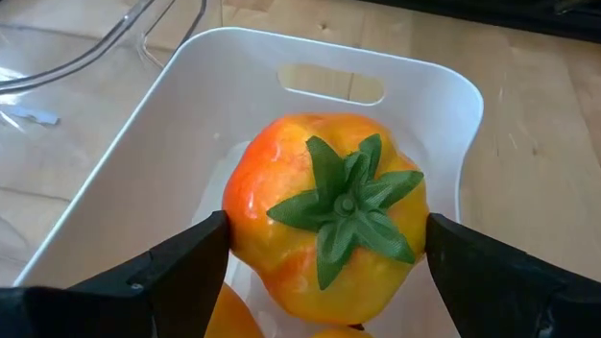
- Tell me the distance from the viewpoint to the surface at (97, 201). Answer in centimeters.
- 10.4 centimeters
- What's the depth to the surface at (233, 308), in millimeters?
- 117 millimeters
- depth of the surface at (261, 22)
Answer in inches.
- 11.6 inches
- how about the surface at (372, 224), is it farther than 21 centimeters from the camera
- nope
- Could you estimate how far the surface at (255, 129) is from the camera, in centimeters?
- 20.4 centimeters
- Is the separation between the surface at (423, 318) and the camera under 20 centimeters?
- yep
